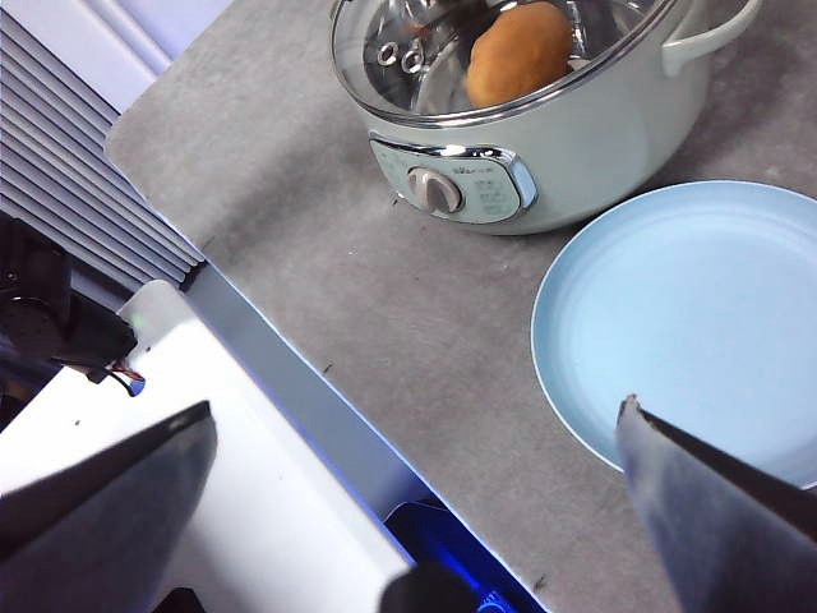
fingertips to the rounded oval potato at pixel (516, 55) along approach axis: 11.8 inches
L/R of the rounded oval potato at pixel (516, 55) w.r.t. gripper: right
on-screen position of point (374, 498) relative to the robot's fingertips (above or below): below
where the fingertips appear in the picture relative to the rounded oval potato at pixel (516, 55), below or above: below
